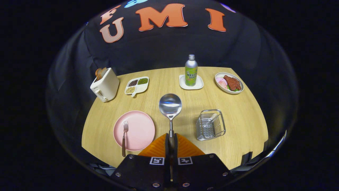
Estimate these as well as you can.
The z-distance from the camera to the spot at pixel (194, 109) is 376 mm.
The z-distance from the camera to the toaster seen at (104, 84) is 380 mm.
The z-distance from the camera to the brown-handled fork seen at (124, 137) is 288 mm.
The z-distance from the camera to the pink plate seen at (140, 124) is 343 mm.
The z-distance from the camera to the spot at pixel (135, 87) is 510 mm.
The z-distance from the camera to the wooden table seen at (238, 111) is 325 mm.
